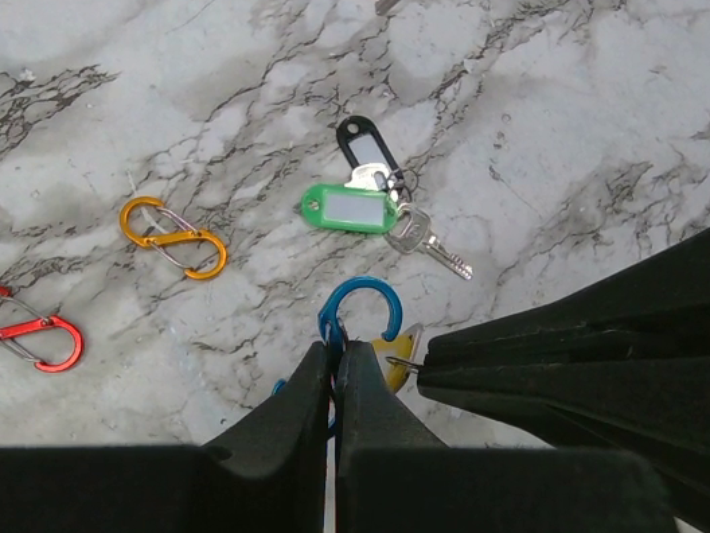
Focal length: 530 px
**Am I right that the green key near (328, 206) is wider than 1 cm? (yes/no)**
Yes.

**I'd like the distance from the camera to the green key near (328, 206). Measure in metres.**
0.261 m.

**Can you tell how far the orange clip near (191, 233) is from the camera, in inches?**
9.5 in.

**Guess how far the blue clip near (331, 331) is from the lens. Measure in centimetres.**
14.4 cm.

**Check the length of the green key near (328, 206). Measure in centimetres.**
4.9 cm.

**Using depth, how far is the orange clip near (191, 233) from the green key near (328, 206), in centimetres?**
6.7 cm.

